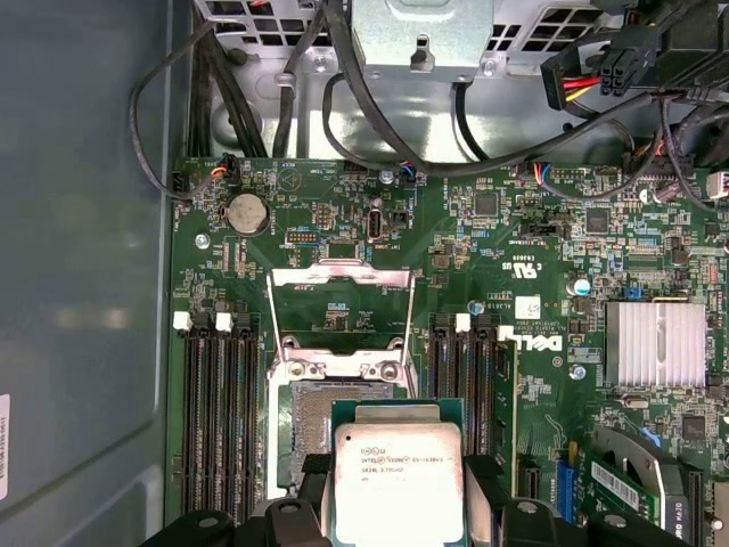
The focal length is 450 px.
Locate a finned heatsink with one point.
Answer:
(654,341)

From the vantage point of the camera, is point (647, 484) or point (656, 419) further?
point (656, 419)

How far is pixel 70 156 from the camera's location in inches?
6.13

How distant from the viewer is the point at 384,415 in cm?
15.4

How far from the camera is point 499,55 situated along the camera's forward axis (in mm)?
243

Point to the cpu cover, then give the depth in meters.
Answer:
(338,270), 0.229 meters

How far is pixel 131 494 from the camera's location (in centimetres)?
20.4

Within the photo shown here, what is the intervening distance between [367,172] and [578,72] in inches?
4.17

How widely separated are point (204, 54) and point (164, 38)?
2.1 centimetres

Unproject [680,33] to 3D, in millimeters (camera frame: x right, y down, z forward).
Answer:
(114, -89, 161)

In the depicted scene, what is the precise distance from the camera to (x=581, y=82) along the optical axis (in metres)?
0.194

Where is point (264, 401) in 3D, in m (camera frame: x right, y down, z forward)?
(-0.050, 0.062, 0.229)

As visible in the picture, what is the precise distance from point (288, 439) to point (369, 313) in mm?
76

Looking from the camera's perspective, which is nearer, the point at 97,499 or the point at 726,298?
the point at 97,499

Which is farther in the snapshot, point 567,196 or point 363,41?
point 567,196

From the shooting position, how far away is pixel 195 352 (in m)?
0.227

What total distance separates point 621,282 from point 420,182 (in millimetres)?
116

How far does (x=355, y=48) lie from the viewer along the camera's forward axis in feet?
0.520

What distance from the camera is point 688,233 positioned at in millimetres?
233
